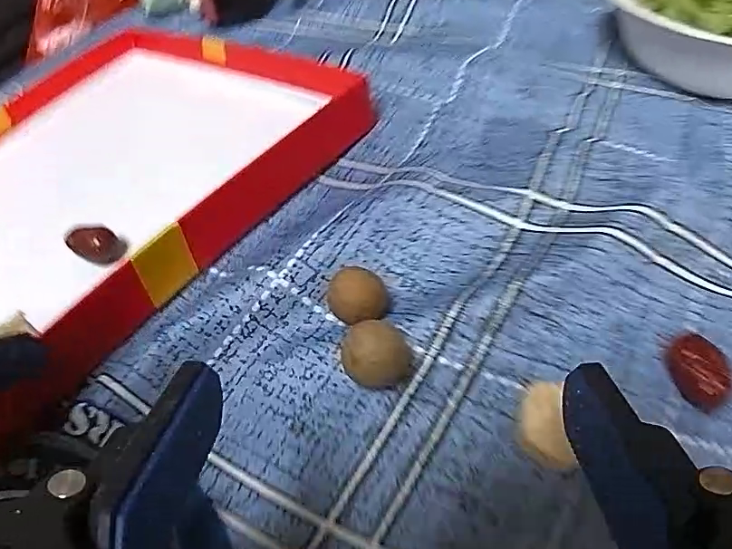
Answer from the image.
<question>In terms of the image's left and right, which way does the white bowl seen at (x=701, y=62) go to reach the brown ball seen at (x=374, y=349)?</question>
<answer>Left.</answer>
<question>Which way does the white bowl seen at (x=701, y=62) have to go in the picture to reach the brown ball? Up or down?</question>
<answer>Down.</answer>
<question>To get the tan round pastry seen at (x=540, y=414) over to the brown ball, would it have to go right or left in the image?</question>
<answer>Left.</answer>
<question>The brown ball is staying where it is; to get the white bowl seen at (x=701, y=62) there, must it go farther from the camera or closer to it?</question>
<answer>Closer.</answer>
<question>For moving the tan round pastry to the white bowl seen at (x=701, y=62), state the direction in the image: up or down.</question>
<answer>Up.</answer>
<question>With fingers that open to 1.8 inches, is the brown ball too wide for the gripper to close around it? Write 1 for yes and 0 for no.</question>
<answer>0</answer>
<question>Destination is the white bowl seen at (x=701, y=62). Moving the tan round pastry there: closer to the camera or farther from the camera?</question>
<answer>Farther.</answer>
